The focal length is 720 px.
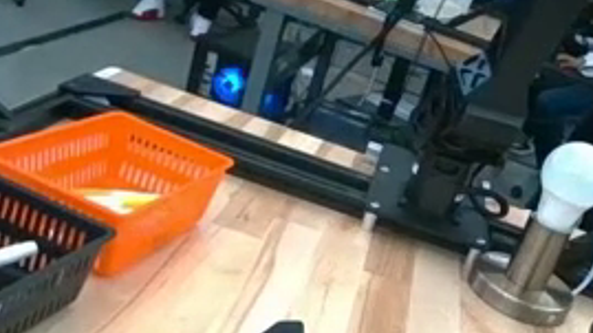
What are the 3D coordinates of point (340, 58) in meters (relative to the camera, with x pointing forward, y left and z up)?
(3.461, -0.221, 0.508)

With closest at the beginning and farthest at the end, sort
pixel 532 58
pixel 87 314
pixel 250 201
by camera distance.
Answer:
pixel 87 314 < pixel 532 58 < pixel 250 201

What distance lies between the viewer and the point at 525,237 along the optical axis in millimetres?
614

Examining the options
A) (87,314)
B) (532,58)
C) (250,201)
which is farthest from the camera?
(250,201)

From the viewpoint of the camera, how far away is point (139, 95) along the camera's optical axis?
0.781 metres

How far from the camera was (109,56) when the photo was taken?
3.775 meters

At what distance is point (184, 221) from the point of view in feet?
1.860

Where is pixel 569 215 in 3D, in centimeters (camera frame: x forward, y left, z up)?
(58.7, -23.4, -4.1)

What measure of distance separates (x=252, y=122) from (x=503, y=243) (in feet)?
1.103

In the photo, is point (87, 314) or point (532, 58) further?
point (532, 58)

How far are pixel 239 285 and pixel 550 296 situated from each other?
0.937 feet

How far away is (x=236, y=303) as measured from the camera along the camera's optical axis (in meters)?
0.508

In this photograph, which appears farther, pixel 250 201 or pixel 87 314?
pixel 250 201

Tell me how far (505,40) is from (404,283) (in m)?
0.223

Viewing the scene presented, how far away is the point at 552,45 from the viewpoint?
1.902 feet

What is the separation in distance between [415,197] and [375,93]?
2838 mm

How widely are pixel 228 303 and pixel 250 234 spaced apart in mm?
112

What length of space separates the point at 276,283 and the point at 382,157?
0.894ft

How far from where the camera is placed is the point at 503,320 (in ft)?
1.922

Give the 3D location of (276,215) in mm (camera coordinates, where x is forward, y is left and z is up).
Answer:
(659, 16, -45)

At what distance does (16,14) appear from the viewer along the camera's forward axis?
3986 mm

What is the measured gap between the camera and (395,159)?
2.548ft
